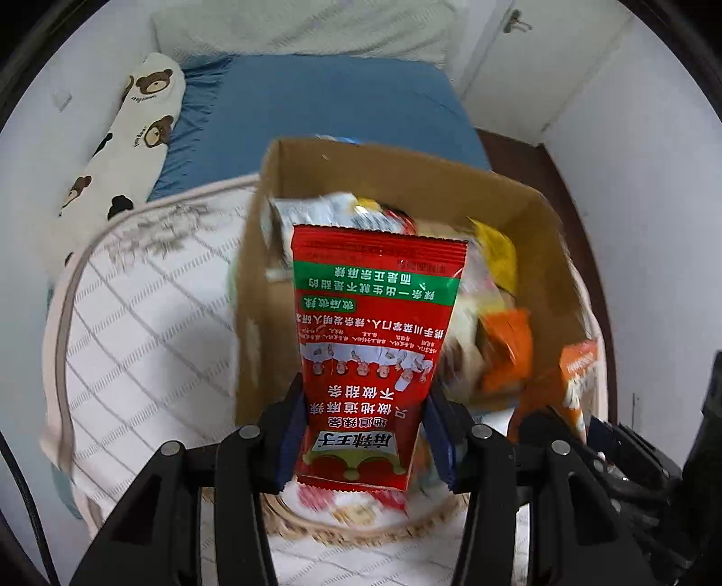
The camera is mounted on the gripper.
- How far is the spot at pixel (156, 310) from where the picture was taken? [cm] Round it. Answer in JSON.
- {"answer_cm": 25}
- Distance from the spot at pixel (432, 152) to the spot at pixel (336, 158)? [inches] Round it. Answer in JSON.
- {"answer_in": 30}
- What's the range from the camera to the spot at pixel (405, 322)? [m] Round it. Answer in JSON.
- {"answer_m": 0.09}
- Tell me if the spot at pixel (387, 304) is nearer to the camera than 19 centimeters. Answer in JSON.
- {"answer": true}
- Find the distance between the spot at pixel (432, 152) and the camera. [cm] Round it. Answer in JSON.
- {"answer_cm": 85}
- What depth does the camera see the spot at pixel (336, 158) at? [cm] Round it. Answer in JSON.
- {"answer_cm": 25}
